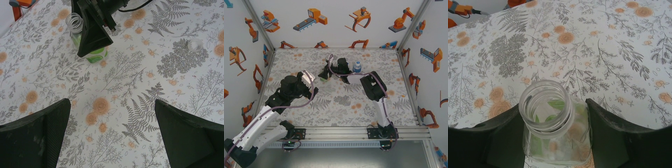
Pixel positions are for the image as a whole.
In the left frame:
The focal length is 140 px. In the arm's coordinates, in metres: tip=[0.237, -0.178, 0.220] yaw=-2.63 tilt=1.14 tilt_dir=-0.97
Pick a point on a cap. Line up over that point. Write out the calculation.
Cap: at (195, 44)
Spot straight below the gripper: (129, 112)
Offset right in the picture: about 0.176 m
Offset up in the picture: about 0.169 m
Picture right, in the arm's axes = (cos(yaw), sin(yaw)) = (cos(-2.63), sin(-2.63)) = (-0.872, -0.490)
Picture up, in the arm's axes = (-sin(yaw), cos(yaw)) = (0.490, -0.872)
Move = offset right * picture right + offset up * picture up = 0.176 * (-0.872, -0.490) + 0.169 * (0.490, -0.872) = (-0.071, -0.234) m
Goal = tip + move = (0.237, -0.178) + (-0.071, -0.234) = (0.166, -0.412) m
Distance to move = sqrt((-0.071)^2 + (-0.234)^2) = 0.245 m
Lined up before moving (within 0.02 m)? 0.245 >= 0.02, so no
